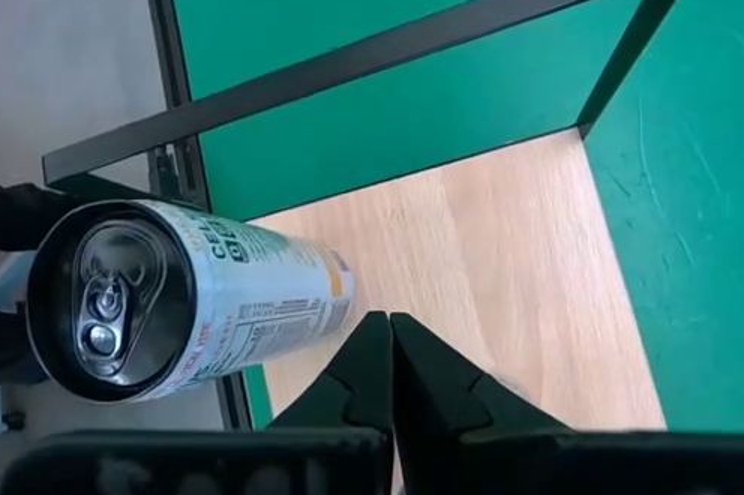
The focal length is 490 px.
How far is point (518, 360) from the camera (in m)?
0.244
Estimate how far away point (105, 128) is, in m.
1.382
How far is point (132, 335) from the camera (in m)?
0.123
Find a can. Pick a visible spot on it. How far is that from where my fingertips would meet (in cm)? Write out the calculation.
Where the fingertips would meet: at (388, 333), depth ≈ 10.9 cm
Can: at (179, 293), depth ≈ 12.1 cm
Forward = object depth − fingertip depth = 12.1 − 10.9 = 1.2 cm
Right of the fingertips ≈ -5.1 cm
Down from the fingertips ≈ -0.8 cm
Distance = √(forward² + right² + down²) = √(1.2² + (-5.1)² + (-0.8)²) = 5.3 cm
